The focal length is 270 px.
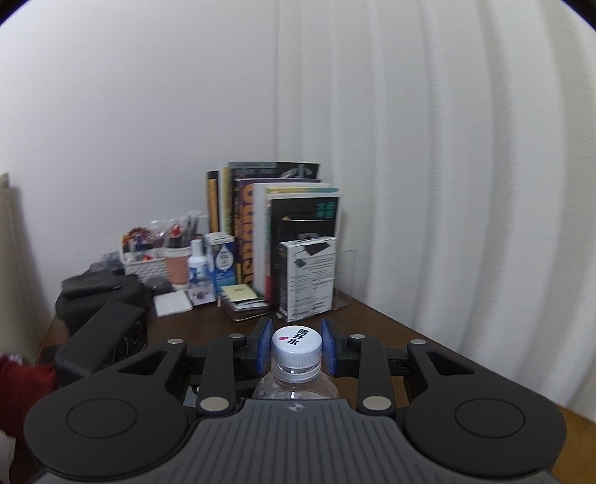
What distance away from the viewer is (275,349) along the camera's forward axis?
0.447ft

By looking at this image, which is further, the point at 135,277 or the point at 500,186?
the point at 135,277

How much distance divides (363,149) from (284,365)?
525 mm

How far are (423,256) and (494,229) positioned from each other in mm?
153

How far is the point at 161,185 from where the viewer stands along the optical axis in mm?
720

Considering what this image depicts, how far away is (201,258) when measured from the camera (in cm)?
58.3

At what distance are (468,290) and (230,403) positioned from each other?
0.48 meters

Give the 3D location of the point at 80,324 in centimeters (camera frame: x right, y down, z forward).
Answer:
(-41.1, 13.6, 40.1)

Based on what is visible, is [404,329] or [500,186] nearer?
[500,186]

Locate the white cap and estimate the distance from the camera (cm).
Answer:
[296,345], 13.6 cm

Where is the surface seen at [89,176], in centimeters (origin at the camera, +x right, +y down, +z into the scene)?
(-58.5, -21.9, 61.1)

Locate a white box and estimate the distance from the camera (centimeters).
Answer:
(307, 277), 48.9 centimeters

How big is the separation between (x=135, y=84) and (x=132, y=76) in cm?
3.1

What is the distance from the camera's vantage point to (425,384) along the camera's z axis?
0.06 metres

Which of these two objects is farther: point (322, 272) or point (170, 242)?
point (170, 242)

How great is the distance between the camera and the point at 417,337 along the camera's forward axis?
449 mm

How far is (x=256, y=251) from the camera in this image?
1.875 ft

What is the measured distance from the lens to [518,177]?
293 mm

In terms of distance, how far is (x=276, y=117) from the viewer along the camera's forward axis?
823 millimetres
